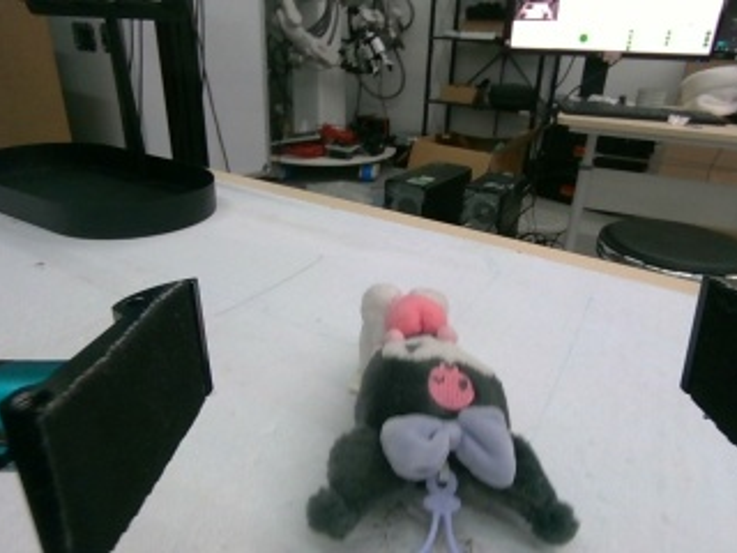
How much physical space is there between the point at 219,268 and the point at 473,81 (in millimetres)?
3110

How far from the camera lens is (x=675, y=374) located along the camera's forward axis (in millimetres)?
273

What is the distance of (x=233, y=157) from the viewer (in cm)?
240.4

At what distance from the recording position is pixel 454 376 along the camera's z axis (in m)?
0.190

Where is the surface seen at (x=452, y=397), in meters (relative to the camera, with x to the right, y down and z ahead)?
(0.031, 0.045, 0.184)

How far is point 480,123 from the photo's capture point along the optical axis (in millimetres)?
3126

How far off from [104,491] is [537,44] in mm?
1770

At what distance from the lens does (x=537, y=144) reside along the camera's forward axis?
2743mm

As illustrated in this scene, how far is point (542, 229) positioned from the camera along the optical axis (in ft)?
7.142

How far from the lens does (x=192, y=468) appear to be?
210 millimetres

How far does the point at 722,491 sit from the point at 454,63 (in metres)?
3.312

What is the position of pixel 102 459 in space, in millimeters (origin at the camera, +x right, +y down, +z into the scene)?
(-33, 23, 64)

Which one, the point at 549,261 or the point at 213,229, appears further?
the point at 213,229

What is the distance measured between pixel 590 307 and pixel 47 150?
63.2 cm

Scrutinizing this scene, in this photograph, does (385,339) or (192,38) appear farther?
(192,38)

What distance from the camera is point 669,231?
1043 millimetres

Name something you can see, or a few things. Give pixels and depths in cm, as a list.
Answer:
- toy [436, 459]: 16.1 cm

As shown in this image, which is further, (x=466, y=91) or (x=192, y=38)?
(x=466, y=91)
